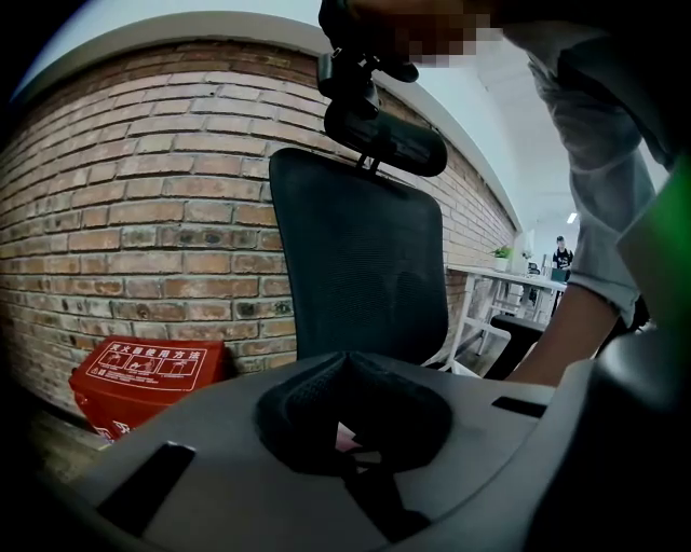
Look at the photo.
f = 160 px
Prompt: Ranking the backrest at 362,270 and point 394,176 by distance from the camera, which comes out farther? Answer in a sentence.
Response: When the backrest at 362,270 and point 394,176 are compared by camera distance, the farther is point 394,176.

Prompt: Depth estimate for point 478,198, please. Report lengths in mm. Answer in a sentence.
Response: Point 478,198 has a depth from the camera of 1022 mm.

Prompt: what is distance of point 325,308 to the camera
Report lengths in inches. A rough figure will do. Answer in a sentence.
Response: From where the picture was taken, point 325,308 is about 12 in away.

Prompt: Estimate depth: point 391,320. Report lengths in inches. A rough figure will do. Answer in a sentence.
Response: The estimated depth of point 391,320 from the camera is 15 in.

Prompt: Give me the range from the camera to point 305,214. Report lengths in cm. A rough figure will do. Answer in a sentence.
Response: Point 305,214 appears at a camera distance of 30 cm.

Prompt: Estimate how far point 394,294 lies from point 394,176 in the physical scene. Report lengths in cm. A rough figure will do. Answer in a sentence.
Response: The distance separating point 394,176 and point 394,294 is roughly 45 cm.

